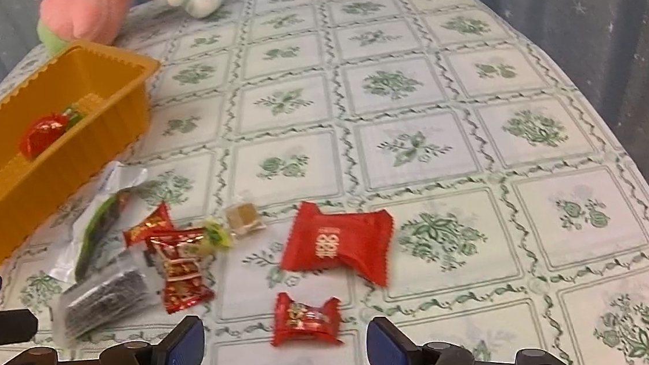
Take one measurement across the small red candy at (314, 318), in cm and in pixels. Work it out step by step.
True size: about 3.7 cm
Edge pixels: (273, 319), (341, 318)
Size in pixels = sqrt((341 - 273)^2 + (319 - 318)^2) = 68 px
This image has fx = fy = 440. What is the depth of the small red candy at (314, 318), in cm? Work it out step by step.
Distance = focal length * true size / size in pixels = 440 * 3.7 / 68 = 23.9 cm
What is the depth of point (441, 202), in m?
0.274
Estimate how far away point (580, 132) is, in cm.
28.1
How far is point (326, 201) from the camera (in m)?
0.299
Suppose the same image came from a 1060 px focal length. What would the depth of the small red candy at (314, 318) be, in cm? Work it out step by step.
Distance = focal length * true size / size in pixels = 1060 * 3.7 / 68 = 57.7 cm
